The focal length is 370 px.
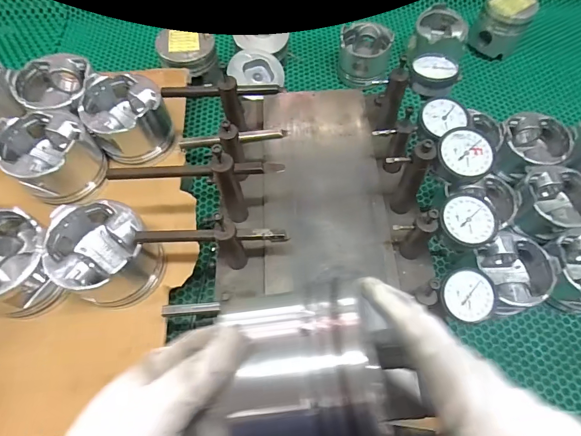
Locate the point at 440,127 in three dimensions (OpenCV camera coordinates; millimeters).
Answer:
(167, -100, 407)

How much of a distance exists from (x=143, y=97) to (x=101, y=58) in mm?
432

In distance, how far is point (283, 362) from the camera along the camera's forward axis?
176 millimetres

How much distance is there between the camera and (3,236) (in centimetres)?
42.2

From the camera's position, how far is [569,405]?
1.554ft

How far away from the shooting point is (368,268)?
410 mm

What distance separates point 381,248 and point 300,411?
27.7 centimetres

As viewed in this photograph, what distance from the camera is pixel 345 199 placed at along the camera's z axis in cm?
45.7

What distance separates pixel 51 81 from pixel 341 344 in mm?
568

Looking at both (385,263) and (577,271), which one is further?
(577,271)

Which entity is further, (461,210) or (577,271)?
(577,271)

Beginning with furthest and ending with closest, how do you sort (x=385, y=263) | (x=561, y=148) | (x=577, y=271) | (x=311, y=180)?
1. (x=561, y=148)
2. (x=577, y=271)
3. (x=311, y=180)
4. (x=385, y=263)

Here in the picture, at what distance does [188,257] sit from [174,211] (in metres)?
0.07

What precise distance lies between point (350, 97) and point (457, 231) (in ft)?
0.91

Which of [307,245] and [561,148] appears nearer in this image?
[307,245]

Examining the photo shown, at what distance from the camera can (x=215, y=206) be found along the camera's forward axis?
1.470ft

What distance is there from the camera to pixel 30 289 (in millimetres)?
394

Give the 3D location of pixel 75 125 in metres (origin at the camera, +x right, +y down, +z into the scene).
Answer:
(-0.267, -0.115, 0.458)

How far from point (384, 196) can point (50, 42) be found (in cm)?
80.5

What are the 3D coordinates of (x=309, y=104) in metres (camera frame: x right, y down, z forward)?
(0.028, -0.166, 0.534)

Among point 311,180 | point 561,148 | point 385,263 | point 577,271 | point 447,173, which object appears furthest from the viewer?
point 561,148

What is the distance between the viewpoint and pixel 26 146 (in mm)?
488

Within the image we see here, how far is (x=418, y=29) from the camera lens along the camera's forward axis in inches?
27.40
